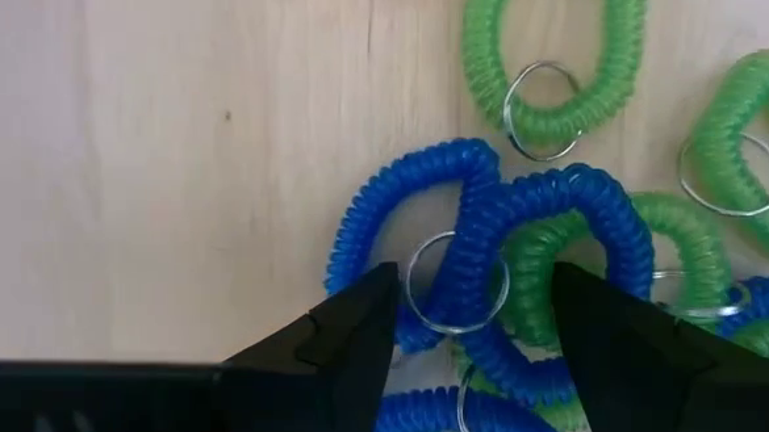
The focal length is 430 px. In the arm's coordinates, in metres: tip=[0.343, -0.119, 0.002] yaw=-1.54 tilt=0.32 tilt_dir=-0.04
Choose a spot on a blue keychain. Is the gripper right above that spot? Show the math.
Blue keychain: pixel (523, 200)
Going straight down, the gripper lands at: (463, 283)
Offset right in the image ≈ 0.012 m
Offset up in the image ≈ 0.021 m
Image right, in the arm's axes = (cos(yaw), sin(yaw)) = (cos(-1.54), sin(-1.54)) = (0.031, -1.000)
Image up, in the arm's axes = (-sin(yaw), cos(yaw)) = (1.000, 0.031)
Move = offset right × image right + offset up × image up = 0.012 × (0.031, -1.000) + 0.021 × (1.000, 0.031) = (0.021, -0.011) m
Target = tip + move = (0.343, -0.119) + (0.021, -0.011) = (0.364, -0.130) m
Distance to move = √(0.021² + (-0.011)²) = 0.024 m
Lined up (within 0.02 m)? 0.024 ≥ 0.02, so no
